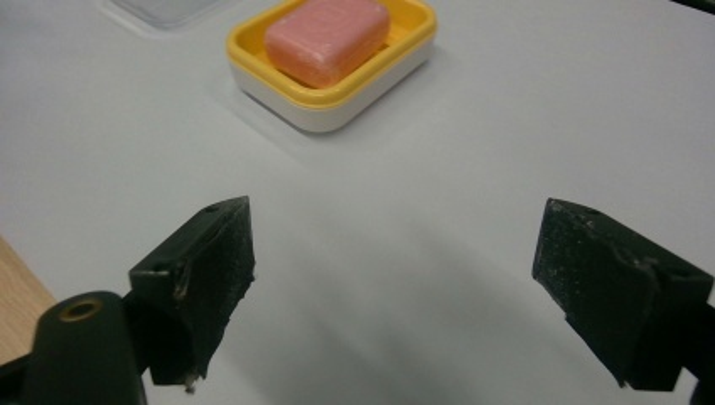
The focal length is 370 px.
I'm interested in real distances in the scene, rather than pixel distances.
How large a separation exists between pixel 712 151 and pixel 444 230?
196mm

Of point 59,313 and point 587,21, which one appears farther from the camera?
point 587,21

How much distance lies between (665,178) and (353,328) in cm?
21.4

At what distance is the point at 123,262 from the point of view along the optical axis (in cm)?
18.3

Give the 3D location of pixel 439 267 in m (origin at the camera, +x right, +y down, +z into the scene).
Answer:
(0.042, 0.034, 0.188)

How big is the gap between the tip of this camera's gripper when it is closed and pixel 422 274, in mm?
83

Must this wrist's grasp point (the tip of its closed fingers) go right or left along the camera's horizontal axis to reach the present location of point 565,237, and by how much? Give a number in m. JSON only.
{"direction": "right", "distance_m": 0.039}

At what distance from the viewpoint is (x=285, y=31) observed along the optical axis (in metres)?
0.225

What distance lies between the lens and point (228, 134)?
0.763ft

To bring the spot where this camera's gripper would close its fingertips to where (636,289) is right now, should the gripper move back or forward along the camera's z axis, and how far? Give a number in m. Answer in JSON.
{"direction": "back", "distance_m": 0.047}

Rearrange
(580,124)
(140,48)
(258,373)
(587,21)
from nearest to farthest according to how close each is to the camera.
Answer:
(258,373)
(580,124)
(140,48)
(587,21)

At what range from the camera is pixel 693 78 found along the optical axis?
0.281 meters

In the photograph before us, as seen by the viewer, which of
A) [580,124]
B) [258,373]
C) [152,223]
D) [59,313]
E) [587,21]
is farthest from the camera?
[587,21]

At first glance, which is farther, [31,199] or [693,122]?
[693,122]

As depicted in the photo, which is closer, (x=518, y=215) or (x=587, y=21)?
(x=518, y=215)

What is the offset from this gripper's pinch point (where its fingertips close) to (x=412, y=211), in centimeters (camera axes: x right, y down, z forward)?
(2.2, -0.1, 9.4)

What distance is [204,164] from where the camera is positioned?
21.9cm

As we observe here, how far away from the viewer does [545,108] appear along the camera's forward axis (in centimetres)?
25.6

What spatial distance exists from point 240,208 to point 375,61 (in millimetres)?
159

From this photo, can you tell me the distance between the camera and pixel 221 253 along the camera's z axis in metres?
0.080

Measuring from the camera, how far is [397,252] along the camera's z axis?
192 mm

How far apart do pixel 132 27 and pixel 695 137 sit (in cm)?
42.1

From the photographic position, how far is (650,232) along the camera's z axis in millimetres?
204

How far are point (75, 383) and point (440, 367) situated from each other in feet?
0.478

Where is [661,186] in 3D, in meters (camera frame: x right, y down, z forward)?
(0.187, -0.010, 0.222)

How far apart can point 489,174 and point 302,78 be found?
0.424 ft

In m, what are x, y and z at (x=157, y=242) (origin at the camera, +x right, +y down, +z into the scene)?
(-0.104, 0.021, 0.190)
